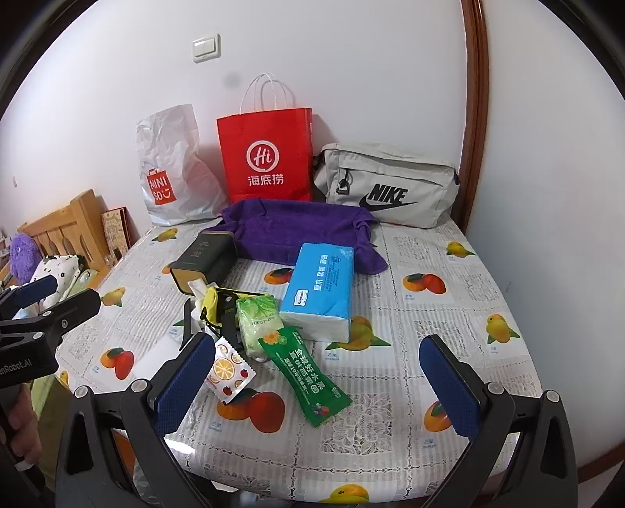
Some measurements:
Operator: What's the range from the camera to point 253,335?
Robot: Approximately 273 millimetres.
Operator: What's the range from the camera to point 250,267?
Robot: Approximately 453 millimetres.
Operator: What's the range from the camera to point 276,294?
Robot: Approximately 399 millimetres.
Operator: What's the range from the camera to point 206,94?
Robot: Approximately 532 millimetres.
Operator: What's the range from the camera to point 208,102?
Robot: Approximately 548 millimetres.
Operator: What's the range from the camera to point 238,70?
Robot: Approximately 496 millimetres.
